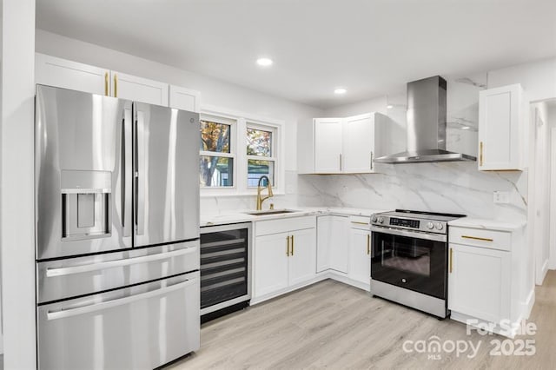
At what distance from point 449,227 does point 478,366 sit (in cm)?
116

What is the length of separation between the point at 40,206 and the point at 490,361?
317cm

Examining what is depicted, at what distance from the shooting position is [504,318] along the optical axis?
2447 millimetres

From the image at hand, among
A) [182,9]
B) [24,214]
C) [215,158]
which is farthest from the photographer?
[215,158]

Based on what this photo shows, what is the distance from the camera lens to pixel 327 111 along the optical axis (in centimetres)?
477

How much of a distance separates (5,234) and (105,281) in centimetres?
57

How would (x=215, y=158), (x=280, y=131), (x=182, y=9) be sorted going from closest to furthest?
1. (x=182, y=9)
2. (x=215, y=158)
3. (x=280, y=131)

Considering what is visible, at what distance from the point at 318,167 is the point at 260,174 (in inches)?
33.5

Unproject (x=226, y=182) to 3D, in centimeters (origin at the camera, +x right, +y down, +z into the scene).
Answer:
(-64, -3, 356)

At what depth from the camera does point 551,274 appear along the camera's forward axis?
13.5 feet

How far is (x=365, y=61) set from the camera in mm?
2844

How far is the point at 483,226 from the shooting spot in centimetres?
255

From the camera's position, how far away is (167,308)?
201cm

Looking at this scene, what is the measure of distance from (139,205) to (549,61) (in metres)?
3.84

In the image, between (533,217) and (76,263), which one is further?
(533,217)

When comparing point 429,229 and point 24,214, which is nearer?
point 24,214

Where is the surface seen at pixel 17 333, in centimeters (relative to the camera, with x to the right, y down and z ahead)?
(-142, 81, 157)

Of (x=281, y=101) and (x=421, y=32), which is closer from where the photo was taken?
(x=421, y=32)

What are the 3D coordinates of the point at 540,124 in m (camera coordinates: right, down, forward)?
(3.23, -0.74, 3.53)

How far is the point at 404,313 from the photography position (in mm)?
2924

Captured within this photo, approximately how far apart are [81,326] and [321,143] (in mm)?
3355

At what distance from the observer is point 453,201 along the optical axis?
333 cm

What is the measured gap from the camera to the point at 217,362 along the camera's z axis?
2102mm
